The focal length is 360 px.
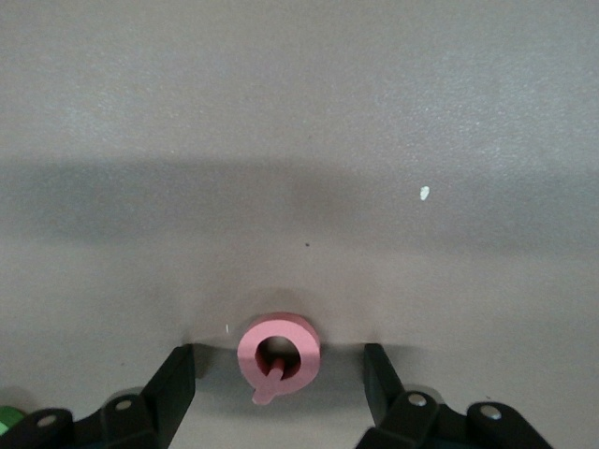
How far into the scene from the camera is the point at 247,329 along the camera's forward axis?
140 mm

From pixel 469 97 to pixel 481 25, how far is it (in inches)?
0.94

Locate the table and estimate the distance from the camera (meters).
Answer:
(299, 140), 0.132 meters

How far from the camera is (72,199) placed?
14.0 centimetres

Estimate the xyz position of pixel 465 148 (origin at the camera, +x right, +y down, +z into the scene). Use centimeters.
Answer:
(5.9, -2.8, 13.1)

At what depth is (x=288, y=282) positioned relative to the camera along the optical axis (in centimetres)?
14.3

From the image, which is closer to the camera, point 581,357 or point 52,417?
point 52,417

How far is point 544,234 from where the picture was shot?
0.135 metres

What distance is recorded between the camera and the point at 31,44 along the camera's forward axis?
0.427 feet

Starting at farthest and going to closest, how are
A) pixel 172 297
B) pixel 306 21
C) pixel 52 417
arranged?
1. pixel 172 297
2. pixel 306 21
3. pixel 52 417

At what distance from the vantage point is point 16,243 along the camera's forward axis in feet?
0.474

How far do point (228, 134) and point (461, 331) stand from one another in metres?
0.119

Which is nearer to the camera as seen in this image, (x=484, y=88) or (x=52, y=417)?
(x=52, y=417)

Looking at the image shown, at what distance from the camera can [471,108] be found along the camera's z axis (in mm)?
128

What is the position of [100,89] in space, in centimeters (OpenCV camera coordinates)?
(-7.4, -5.0, 13.2)

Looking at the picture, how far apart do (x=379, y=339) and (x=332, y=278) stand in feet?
0.105

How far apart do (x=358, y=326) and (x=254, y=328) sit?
0.042 meters

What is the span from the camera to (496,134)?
0.129 metres
